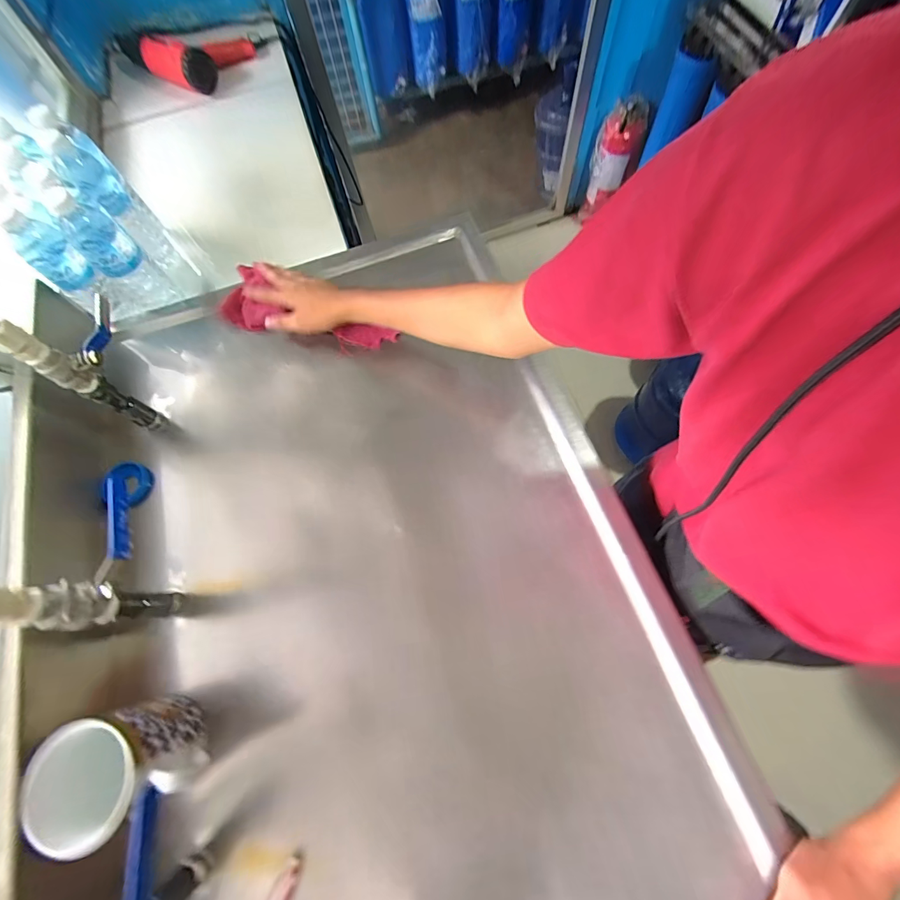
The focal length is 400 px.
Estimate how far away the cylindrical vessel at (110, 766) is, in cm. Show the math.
Opposite edges: (24, 838), (198, 702)
Actual size ≈ 19.9 cm
Apparent size = √((198 − 24)² + (838 − 702)²) = 221 px
Distance from the camera = focal length × actual size ÷ apparent size = 400 × 19.9 ÷ 221 = 36.0 cm
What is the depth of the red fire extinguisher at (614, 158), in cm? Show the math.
Opposite edges: (630, 96), (598, 208)
Actual size ≈ 42.8 cm
Apparent size = √((630 − 598)² + (208 − 96)²) = 116 px
Distance from the camera = focal length × actual size ÷ apparent size = 400 × 42.8 ÷ 116 = 147.6 cm
